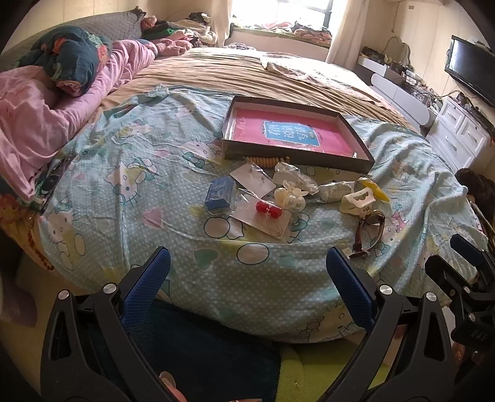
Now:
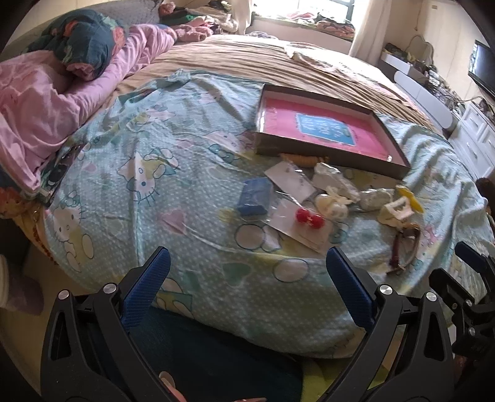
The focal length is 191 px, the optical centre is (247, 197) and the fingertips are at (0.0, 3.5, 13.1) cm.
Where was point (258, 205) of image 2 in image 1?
[220, 199]
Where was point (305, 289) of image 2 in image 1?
[267, 270]
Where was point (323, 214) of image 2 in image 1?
[280, 205]
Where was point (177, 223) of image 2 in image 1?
[156, 219]
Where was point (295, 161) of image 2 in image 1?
[258, 162]
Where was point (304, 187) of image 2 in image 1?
[265, 184]
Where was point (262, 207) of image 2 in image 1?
[224, 200]
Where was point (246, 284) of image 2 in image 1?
[214, 268]
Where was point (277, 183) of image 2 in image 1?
[240, 182]
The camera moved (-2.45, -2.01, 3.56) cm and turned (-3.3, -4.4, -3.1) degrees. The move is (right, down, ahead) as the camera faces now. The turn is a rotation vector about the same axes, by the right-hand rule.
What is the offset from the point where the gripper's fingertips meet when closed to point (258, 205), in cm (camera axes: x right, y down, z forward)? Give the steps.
In image 1: (220, 199)
Lens distortion: small
Without the rotation = (220, 199) rotated by (3.3, 4.4, 3.1) degrees = (235, 187)
Shift in x = 235 - 258 = -23 px
Pixels from centre = 235 - 247 = -12 px
Depth = (focal length · move right - pixels from centre · move ahead) / shift = (191 · (-2.45) - (-12) · 3.56) / (-23) = (-467.95 - (-42.72)) / (-23) = -425.23 / (-23) = 18.5 cm
Right of the camera = (x - centre x) · depth / focal length = (258 - 247) · 18.5 / 191 = 1.1 cm
Down from the camera = (y - centre y) · depth / focal length = (205 - 197) · 18.5 / 191 = 0.8 cm
Offset = (right, down, depth) - fingertips = (1.1, 0.8, 18.5) - (0.0, 3.5, 13.1) = (1.1, -2.7, 5.4) cm
Would closing now pinch that exact spot? no
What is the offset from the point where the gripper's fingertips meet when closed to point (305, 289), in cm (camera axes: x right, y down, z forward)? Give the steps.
In image 1: (267, 270)
Lens distortion: too large to triangulate
Depth by eye ≈ 16.9 cm
Right of the camera ≈ 5.9 cm
Down from the camera ≈ 9.2 cm
Offset = (right, down, depth) - fingertips = (5.9, 9.2, 16.9) - (0.0, 3.5, 13.1) = (5.9, 5.7, 3.8) cm
Would closing now pinch that exact spot? no
